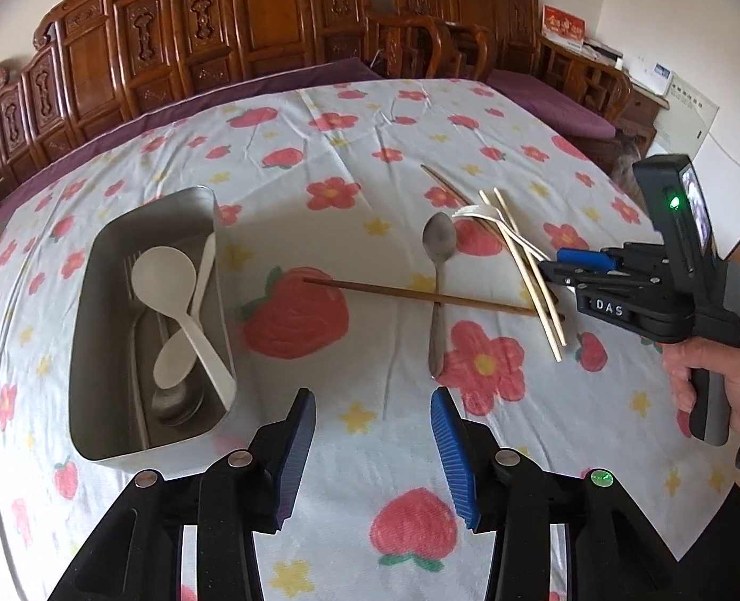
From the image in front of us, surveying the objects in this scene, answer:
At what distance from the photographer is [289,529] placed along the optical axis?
0.488 feet

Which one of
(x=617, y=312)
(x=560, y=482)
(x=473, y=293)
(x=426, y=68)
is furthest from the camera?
(x=426, y=68)

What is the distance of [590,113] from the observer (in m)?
0.84

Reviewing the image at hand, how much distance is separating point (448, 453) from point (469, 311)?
0.16 metres

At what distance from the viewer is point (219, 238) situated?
0.21 meters

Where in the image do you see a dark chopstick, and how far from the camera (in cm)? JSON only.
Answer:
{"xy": [418, 297], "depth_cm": 24.0}

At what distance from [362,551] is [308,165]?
0.36 meters

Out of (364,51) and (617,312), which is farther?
(364,51)

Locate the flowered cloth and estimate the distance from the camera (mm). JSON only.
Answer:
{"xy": [321, 128], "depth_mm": 400}

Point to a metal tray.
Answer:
[88, 293]

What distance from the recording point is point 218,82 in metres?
0.88

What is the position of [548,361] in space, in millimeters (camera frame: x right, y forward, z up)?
(132, 213, -44)

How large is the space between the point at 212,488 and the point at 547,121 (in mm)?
1040

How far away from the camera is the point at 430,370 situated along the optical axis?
0.685 ft

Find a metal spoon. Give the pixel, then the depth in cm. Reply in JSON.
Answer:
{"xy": [439, 271], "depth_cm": 25.8}

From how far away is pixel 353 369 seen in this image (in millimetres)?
209

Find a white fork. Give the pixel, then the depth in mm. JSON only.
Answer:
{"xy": [487, 215], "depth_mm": 285}

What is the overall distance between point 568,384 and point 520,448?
2.54 inches

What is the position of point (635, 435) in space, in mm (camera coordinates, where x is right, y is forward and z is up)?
(207, 175, -102)

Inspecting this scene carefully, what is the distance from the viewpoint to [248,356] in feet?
0.68

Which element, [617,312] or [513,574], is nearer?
[513,574]

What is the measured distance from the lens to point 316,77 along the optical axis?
838 mm
